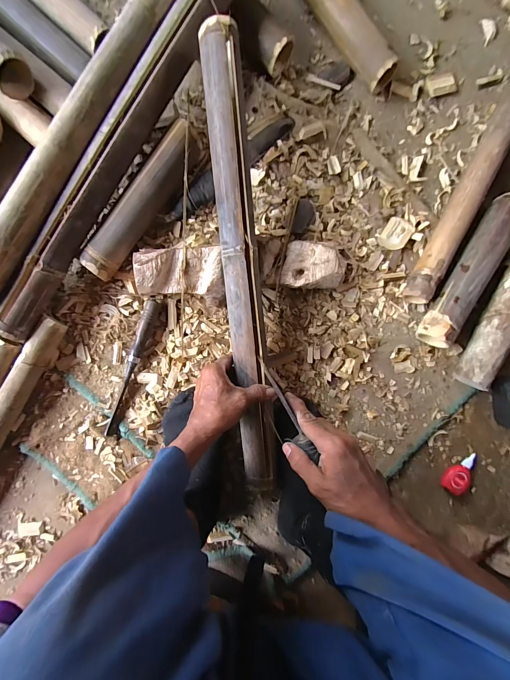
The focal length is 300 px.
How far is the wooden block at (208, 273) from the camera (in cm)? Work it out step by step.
Opposite edges: (132, 274), (346, 268)
Physical size across the view ≈ 35.3 cm
Apparent size = √((346 − 132)² + (274 − 268)²) = 214 px
Depth = focal length × physical size / apparent size = 300 × 35.3 / 214 = 49.5 cm
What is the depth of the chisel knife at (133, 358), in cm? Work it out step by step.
Opposite edges: (156, 297), (111, 436)
Physical size across the view ≈ 24.9 cm
Apparent size = √((156 − 111)² + (436 − 297)²) = 146 px
Depth = focal length × physical size / apparent size = 300 × 24.9 / 146 = 51.2 cm
